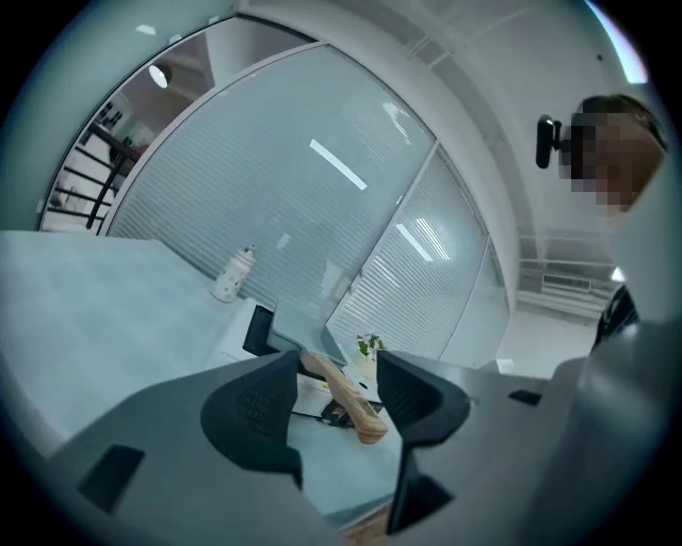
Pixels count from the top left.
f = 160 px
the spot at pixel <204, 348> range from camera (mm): 219
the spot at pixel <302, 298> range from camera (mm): 677
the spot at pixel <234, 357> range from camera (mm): 165
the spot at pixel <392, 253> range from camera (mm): 831
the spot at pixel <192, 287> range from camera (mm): 370
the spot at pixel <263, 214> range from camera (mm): 581
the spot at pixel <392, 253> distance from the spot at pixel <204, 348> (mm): 837
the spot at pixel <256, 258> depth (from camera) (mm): 592
